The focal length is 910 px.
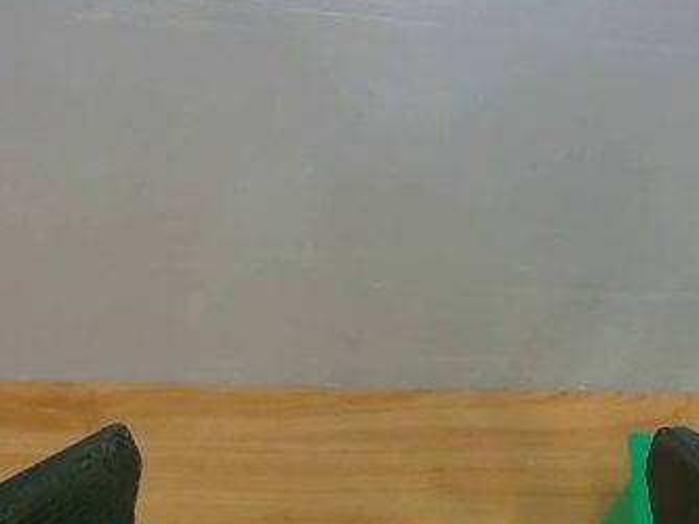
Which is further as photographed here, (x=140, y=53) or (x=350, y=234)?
(x=350, y=234)

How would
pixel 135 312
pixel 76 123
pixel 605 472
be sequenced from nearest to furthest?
pixel 76 123
pixel 135 312
pixel 605 472

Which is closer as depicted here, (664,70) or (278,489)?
(664,70)

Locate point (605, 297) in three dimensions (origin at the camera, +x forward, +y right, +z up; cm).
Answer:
(50.2, 14.3, -2.0)

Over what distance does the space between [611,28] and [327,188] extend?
0.475 feet

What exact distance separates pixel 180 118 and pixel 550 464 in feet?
0.930

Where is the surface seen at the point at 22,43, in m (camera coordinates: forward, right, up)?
(0.368, -0.127, 0.085)

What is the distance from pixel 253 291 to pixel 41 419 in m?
0.133

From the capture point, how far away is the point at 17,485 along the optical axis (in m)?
0.112

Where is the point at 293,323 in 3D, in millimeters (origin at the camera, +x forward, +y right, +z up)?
(490, -29, -33)

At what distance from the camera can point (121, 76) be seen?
15.02 inches

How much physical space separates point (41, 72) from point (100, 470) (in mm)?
288

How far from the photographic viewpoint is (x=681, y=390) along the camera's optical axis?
568 millimetres

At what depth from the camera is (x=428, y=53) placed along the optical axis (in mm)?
387

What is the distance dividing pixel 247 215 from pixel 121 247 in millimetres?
63

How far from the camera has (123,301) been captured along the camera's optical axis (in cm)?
46.8

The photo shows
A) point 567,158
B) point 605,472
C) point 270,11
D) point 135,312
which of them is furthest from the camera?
point 605,472

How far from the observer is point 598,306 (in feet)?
1.657

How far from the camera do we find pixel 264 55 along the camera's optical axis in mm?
381

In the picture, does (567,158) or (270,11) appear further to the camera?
(567,158)

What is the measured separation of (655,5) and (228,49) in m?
0.178

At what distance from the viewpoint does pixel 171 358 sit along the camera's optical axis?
19.69 inches

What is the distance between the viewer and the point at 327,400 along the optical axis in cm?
52.3
